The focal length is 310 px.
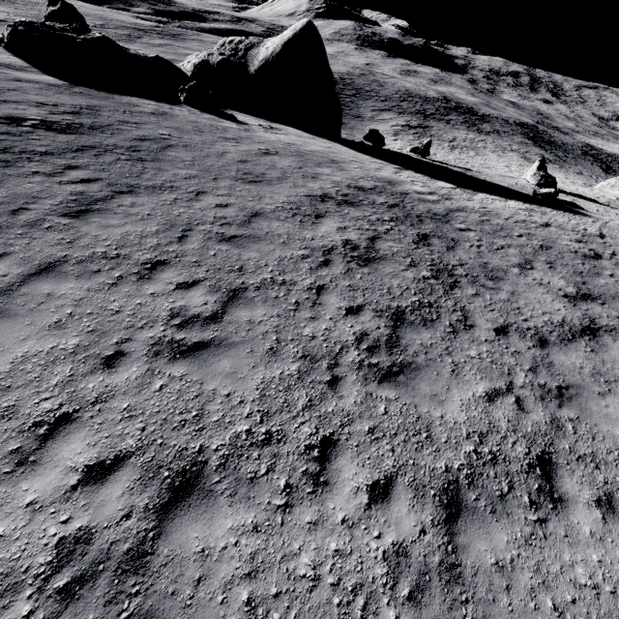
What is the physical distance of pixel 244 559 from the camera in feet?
12.9

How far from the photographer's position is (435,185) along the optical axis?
57.7ft

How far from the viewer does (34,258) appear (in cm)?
700

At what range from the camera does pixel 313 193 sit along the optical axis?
1242 cm

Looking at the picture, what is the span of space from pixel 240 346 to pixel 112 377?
2267mm

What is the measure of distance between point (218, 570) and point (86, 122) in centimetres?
1625

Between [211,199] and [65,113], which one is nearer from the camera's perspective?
[211,199]

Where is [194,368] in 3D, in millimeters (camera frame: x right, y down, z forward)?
(-2152, 1099, 5812)

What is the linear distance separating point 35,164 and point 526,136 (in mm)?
82588

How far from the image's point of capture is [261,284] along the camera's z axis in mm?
7863

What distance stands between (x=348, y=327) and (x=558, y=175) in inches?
1962

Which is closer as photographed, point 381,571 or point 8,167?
point 381,571

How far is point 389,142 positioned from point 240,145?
35.8 m

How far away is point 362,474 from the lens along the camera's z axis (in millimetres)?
4984

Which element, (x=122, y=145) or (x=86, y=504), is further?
(x=122, y=145)

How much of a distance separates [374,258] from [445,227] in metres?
4.83

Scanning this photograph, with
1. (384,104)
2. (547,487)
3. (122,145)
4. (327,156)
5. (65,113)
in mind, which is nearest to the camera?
(547,487)

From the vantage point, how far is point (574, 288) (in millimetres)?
10859

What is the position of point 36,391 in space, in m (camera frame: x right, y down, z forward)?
(-4.38, 1.31, 4.96)

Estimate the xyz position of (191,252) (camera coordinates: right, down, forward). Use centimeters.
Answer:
(-315, -150, 822)

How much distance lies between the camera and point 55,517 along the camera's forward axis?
3.89 m

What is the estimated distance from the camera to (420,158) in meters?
24.9

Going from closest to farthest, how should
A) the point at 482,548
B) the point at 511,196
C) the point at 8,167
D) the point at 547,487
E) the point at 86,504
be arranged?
1. the point at 86,504
2. the point at 482,548
3. the point at 547,487
4. the point at 8,167
5. the point at 511,196
